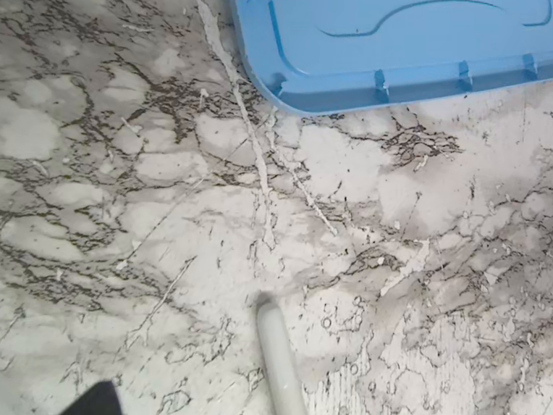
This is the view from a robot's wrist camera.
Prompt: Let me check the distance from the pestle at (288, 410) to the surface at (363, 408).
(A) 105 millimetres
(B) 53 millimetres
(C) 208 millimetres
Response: (B) 53 millimetres

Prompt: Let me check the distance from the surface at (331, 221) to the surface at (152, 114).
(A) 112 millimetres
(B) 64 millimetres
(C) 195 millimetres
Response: (A) 112 millimetres

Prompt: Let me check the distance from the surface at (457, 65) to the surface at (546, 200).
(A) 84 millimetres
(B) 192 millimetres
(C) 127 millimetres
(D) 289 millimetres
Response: (C) 127 millimetres

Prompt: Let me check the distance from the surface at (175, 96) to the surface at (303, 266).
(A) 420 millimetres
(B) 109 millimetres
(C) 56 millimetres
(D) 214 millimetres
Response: (B) 109 millimetres

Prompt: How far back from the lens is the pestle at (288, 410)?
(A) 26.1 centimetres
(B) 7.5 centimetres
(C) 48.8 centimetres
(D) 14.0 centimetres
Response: (A) 26.1 centimetres

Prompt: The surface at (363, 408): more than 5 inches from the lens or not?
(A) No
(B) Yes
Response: (B) Yes

